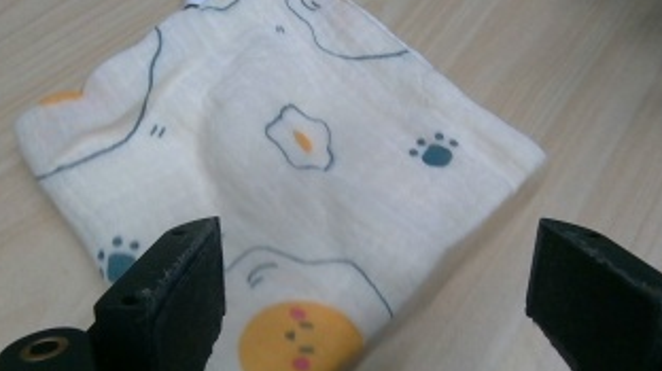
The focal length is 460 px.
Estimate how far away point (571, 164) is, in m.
0.193
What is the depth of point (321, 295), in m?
0.150
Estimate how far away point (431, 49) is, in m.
0.220
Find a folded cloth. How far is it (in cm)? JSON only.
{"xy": [281, 177], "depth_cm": 16.4}
